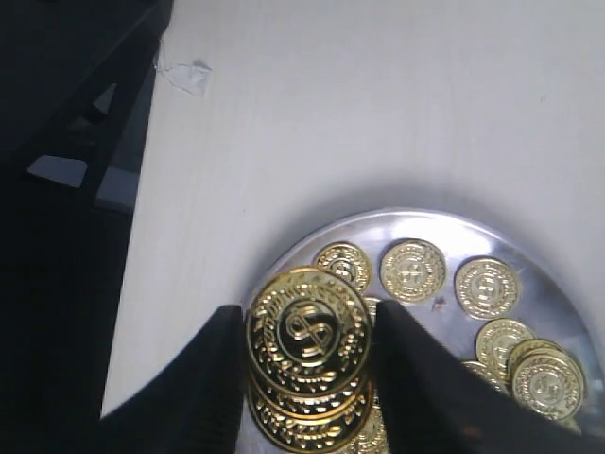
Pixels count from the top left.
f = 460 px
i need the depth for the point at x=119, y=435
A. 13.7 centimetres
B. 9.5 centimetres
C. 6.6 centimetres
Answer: C.
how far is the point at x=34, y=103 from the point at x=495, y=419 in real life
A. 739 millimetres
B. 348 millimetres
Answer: B.
